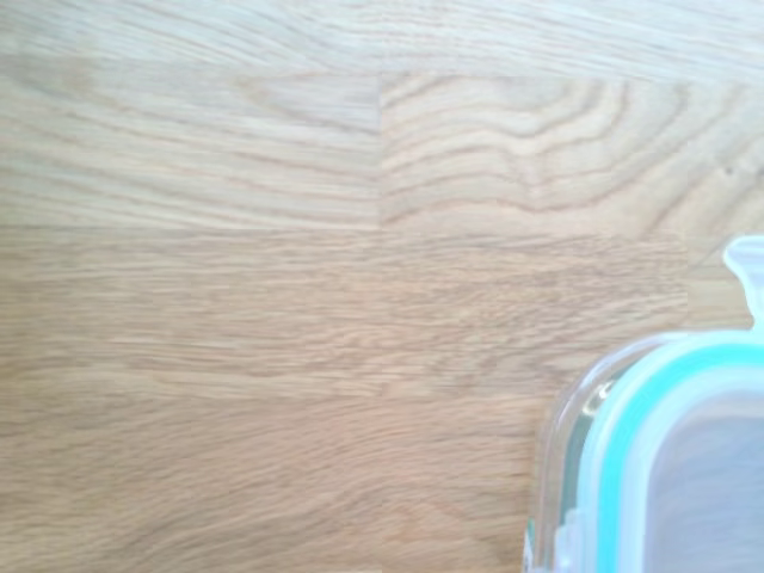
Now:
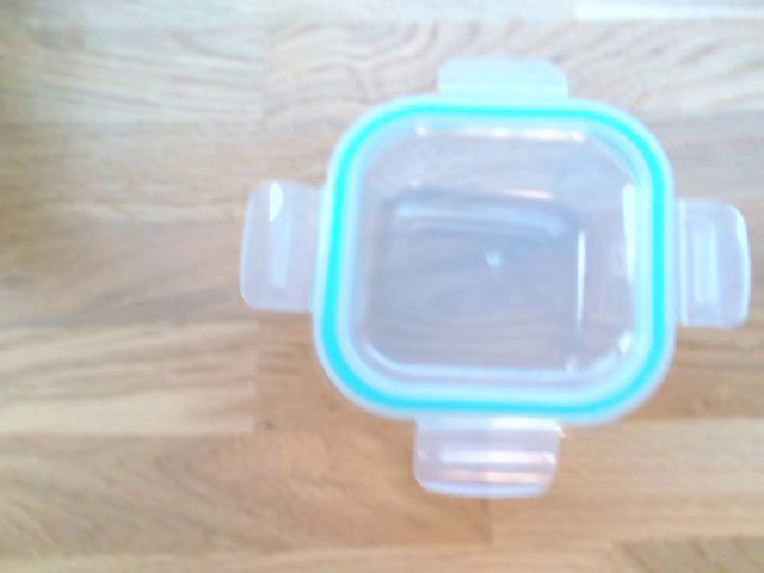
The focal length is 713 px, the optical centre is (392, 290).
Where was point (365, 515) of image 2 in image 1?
out of view
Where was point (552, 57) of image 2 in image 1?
out of view
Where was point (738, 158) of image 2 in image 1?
out of view
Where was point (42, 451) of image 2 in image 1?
out of view
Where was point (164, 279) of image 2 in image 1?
[239, 498]
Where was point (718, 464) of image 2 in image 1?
out of view
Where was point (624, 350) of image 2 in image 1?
out of view
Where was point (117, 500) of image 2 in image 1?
out of view
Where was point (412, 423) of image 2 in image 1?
out of view
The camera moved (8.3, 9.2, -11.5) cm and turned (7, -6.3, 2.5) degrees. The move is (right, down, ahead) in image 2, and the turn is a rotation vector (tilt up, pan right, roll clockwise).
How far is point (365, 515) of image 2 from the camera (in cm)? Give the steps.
In image 1: out of view, so can't triangulate
Depth ≈ 30.0 cm
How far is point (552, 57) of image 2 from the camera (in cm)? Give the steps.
In image 1: out of view, so can't triangulate
Depth ≈ 34.4 cm
